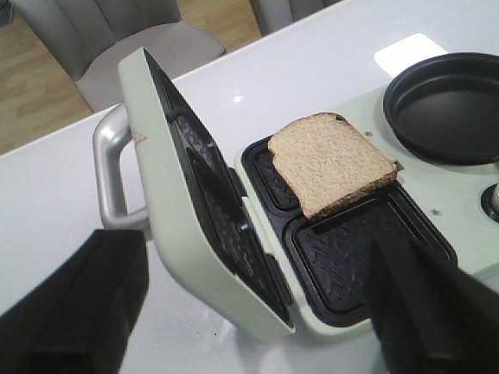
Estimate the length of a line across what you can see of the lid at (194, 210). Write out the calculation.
Physical size ≈ 24.9 cm
Opposite edges: (125, 59), (252, 334)
Size in the image = √((252 - 125)² + (334 - 59)²) = 303 px
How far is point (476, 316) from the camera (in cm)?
7.2
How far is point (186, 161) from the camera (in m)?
0.282
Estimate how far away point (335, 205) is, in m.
0.426
